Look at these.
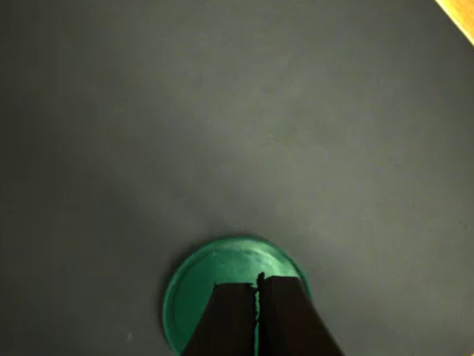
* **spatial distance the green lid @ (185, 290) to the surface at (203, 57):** 11.5 centimetres
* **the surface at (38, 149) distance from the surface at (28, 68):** 3.7 centimetres
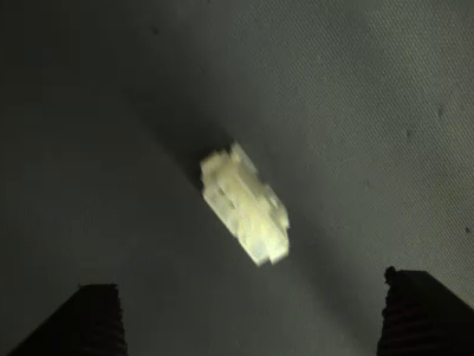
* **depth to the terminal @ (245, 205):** 18.4 centimetres
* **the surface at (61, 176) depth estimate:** 19.1 centimetres
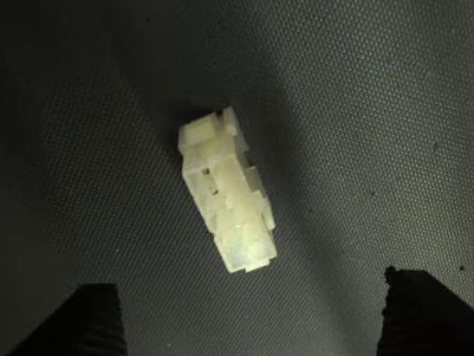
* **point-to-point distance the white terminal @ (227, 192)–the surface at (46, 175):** 4.1 centimetres
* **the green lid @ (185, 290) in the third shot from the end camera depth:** 35.6 centimetres
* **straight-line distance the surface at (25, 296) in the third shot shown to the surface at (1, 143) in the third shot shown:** 4.1 centimetres
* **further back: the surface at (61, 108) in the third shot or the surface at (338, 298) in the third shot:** The surface at (338, 298) in the third shot
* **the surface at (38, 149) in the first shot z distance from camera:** 34.3 centimetres
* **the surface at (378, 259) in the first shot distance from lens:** 37.3 centimetres
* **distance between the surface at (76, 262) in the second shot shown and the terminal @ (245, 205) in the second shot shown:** 5.2 centimetres
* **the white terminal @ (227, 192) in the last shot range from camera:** 15.8 centimetres
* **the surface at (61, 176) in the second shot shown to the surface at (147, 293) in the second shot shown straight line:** 4.2 centimetres
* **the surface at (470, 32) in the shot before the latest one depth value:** 18.4 centimetres
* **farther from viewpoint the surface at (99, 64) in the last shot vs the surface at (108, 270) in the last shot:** The surface at (108, 270) in the last shot
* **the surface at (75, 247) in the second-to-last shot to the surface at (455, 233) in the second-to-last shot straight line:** 10.7 centimetres
